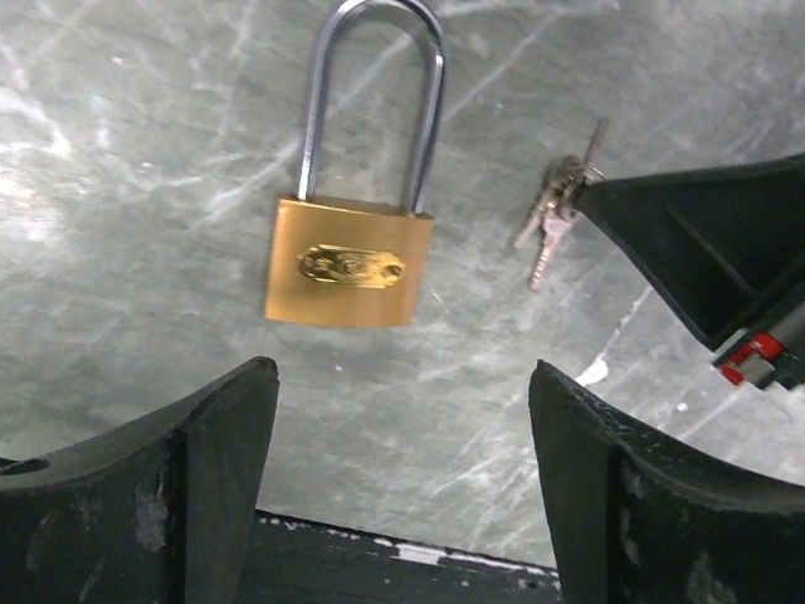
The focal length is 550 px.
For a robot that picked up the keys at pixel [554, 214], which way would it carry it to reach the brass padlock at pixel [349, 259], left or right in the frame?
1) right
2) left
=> 2)
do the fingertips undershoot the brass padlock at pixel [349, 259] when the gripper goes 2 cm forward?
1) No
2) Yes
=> 2)
